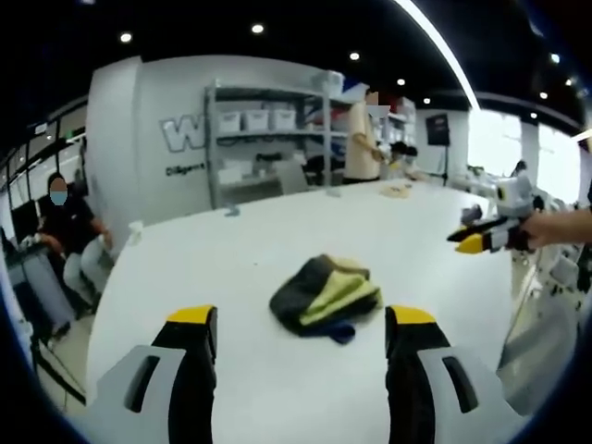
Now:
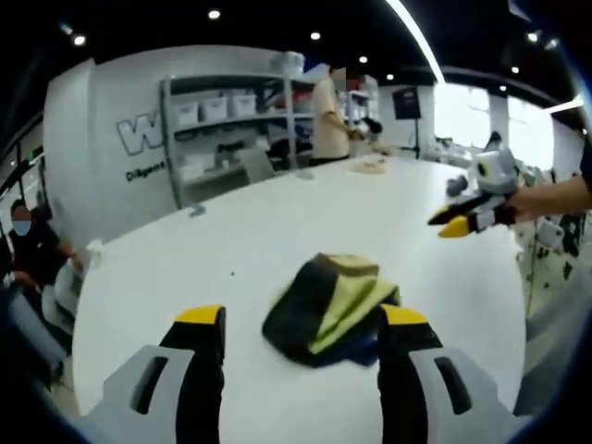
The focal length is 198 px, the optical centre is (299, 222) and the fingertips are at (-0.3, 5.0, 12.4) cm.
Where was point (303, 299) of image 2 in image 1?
[302, 284]
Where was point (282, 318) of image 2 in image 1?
[285, 295]
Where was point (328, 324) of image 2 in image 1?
[318, 304]
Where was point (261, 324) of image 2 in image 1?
[269, 299]
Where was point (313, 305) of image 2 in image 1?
[308, 289]
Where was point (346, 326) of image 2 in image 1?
[332, 309]
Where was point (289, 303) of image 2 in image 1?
[292, 286]
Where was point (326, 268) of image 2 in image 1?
[324, 264]
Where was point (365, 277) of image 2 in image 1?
[354, 275]
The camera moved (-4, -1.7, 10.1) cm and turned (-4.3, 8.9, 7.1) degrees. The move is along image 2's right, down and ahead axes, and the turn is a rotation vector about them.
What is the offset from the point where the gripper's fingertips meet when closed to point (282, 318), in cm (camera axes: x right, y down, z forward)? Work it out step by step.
Same point in image 1: (285, 295)
Lens distortion: too large to triangulate
Depth ≈ 24.0 cm
Right of the camera ≈ -2.3 cm
Down from the camera ≈ 12.7 cm
Offset = (right, down, depth) − fingertips = (-2.3, 12.7, 24.0) − (-0.3, 5.0, 12.4) = (-2.0, 7.7, 11.6) cm
Between the fingers? no
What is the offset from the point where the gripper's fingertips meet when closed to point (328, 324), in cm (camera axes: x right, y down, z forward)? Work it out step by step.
Same point in image 1: (318, 304)
Lens distortion: too large to triangulate
Depth ≈ 23.0 cm
Right of the camera ≈ 3.7 cm
Down from the camera ≈ 13.1 cm
Offset = (right, down, depth) − fingertips = (3.7, 13.1, 23.0) − (-0.3, 5.0, 12.4) = (4.0, 8.1, 10.6) cm
Between the fingers? no
